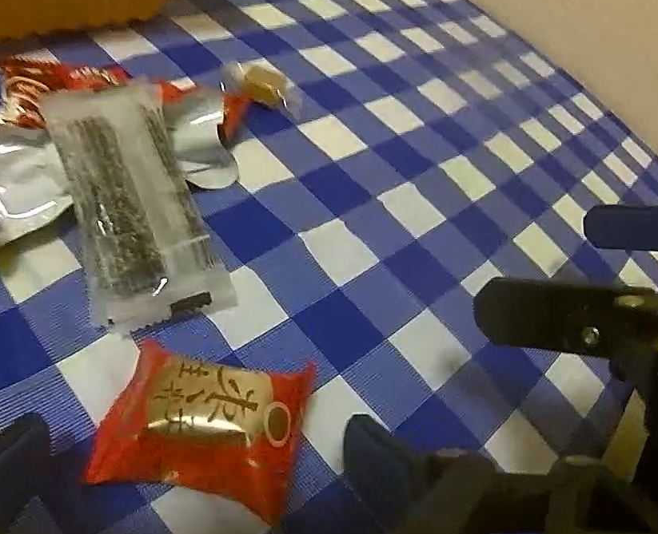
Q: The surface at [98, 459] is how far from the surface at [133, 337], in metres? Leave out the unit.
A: 0.048
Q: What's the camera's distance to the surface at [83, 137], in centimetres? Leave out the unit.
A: 18.5
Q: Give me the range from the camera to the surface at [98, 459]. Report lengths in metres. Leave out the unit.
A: 0.155
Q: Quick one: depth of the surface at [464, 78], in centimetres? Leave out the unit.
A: 40.4
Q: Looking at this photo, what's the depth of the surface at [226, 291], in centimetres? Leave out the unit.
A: 20.3
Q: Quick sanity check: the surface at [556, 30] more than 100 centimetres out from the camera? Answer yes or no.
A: No
